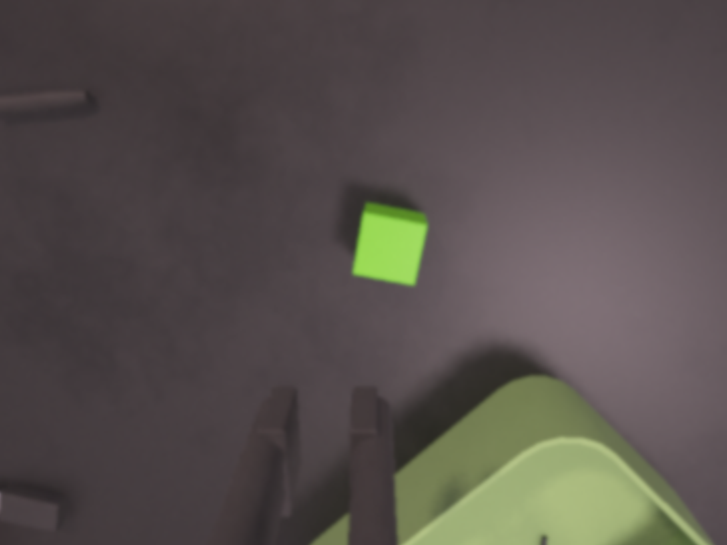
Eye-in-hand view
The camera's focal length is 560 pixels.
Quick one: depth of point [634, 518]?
250 mm
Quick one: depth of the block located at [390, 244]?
201 mm
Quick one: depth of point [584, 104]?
207 mm
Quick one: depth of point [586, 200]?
216 mm
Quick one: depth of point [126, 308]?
239 mm
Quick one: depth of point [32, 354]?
247 mm
